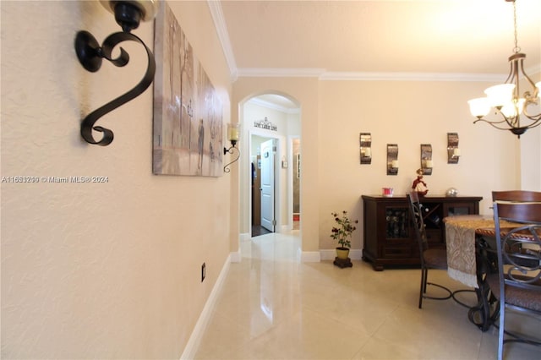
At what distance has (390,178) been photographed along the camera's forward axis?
3324mm

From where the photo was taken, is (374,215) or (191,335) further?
(374,215)

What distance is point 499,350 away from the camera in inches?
55.7

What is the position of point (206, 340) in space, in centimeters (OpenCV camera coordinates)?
(-43, 109, 160)

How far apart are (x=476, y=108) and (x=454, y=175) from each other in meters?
1.64

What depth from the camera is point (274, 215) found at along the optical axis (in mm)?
5016

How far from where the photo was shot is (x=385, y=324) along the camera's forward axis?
1.82 m

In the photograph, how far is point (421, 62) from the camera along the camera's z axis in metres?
3.01

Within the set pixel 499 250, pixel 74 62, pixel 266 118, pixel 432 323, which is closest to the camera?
pixel 74 62

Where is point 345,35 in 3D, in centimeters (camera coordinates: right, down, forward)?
(78, -151, 246)

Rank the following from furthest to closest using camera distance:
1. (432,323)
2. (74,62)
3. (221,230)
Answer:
(221,230) > (432,323) > (74,62)

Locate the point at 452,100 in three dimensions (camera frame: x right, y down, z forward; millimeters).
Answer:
(2597, -1127, 3369)

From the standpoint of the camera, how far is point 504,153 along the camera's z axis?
336 cm

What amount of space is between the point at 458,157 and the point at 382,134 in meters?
1.12

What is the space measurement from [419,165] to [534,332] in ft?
6.84

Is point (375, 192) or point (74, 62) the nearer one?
point (74, 62)

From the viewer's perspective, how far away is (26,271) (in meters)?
0.45

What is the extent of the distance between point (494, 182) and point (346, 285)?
2745 mm

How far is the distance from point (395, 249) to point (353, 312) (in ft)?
4.33

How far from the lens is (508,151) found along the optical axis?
11.0ft

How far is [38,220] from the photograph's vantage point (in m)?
0.48

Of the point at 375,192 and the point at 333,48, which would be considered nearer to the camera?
the point at 333,48

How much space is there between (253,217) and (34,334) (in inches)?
210
